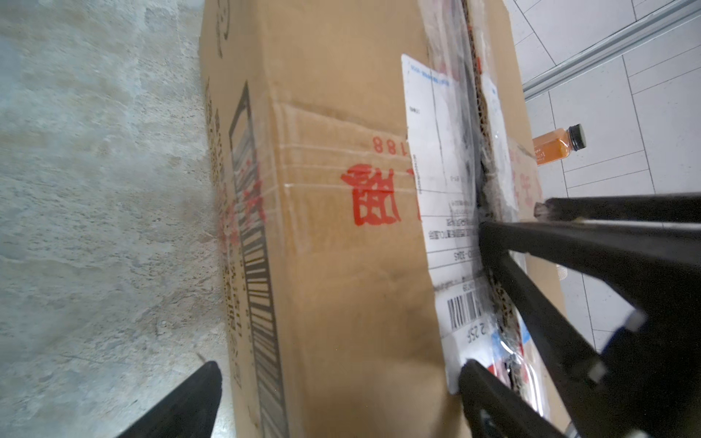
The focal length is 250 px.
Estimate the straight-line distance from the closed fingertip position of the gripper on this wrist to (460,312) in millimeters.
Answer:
55

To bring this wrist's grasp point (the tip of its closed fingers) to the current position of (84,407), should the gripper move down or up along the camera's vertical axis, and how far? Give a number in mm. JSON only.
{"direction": "down", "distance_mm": 27}

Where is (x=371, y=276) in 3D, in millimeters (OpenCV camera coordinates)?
(10, 13, 77)

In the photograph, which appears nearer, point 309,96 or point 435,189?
point 309,96

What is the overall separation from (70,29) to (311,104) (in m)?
0.17

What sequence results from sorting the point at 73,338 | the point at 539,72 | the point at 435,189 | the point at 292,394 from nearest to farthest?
1. the point at 292,394
2. the point at 435,189
3. the point at 73,338
4. the point at 539,72

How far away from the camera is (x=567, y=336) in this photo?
0.301ft

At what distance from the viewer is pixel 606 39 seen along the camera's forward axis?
524mm

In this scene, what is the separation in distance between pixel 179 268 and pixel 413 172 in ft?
0.46

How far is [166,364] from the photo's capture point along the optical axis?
0.14 m

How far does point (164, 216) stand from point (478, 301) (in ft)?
0.57

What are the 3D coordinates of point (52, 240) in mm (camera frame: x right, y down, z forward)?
(-139, 3, 119)

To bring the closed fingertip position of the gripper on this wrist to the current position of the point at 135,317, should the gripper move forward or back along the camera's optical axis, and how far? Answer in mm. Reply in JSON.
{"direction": "forward", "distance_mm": 37}

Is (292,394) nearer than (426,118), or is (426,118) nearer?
(292,394)

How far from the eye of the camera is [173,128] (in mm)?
154

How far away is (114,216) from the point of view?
13.2 cm

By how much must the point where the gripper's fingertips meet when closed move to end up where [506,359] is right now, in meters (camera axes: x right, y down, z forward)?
(0.080, 0.004, 0.021)

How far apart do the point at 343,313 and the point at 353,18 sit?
0.09m

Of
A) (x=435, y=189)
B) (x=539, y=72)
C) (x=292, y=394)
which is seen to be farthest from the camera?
(x=539, y=72)

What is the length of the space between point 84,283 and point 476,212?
195 mm

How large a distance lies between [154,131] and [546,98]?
85.4 centimetres

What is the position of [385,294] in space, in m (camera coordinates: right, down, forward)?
(0.015, 0.019, 0.080)

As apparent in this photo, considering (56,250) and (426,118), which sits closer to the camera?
(426,118)

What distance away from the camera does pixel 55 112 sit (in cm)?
12.5

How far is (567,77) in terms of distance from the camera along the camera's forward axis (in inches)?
23.27

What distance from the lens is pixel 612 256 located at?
0.07 metres

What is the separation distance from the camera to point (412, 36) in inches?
3.75
